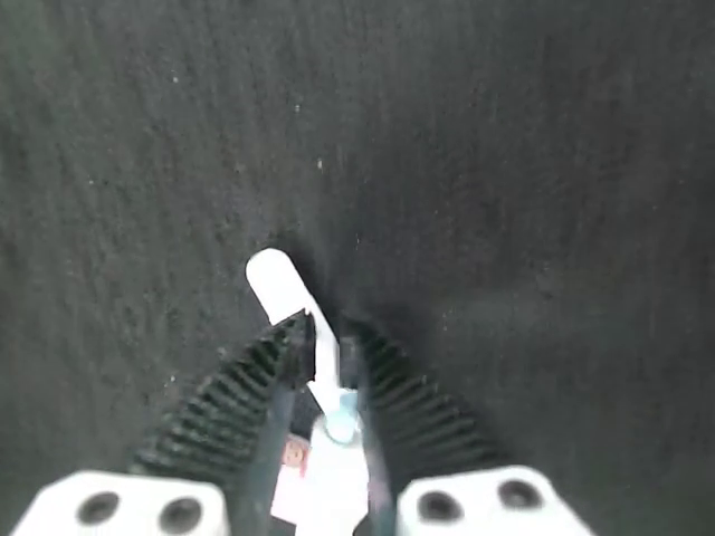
What is the distance between the camera and pixel (498, 140)?
11.5 cm

depth of pixel (274, 355)
11.1 cm

Distance of the pen at pixel (280, 284) from camera < 20 cm?
Yes

need distance pixel (118, 254) to the pen at pixel (280, 284)
4.4 cm

